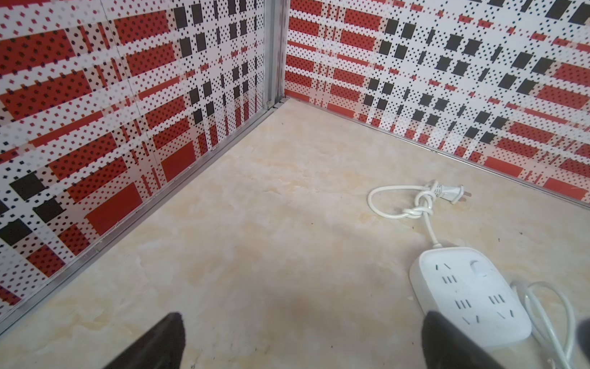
Query: depth check: the two-pin plug seen at (454, 194) vs the square socket block seen at (469, 297), which is farther
Result: The two-pin plug is the farther one.
Query: Estimate the real-world distance between the square socket block seen at (469, 297) and the two-pin plug seen at (454, 194). In millimeters, please.
Result: Straight line: 168 mm.
Query: what is the distance from camera to the spot at pixel (204, 151) minus the distance to the knot seen at (419, 208)
In millimeters, please.
Result: Something like 139 mm.
Query: the spot at pixel (318, 299) further than 200 mm from cam
(Y/N)
Result: Y
Query: Please tell me the depth of the spot at pixel (479, 59) as seen from the camera. In millimeters, please.
Result: It's 420 mm away.
Query: Which of the spot at pixel (587, 319) or the spot at pixel (178, 326) is the shorter distance from the camera?
Result: Pretty sure it's the spot at pixel (178, 326).
Query: How far back from the lens is the spot at pixel (388, 8), in millimeters?
Result: Close to 432 mm.
Query: camera to the spot at pixel (433, 58) distance pls
In millimeters, please.
Result: 448 mm.
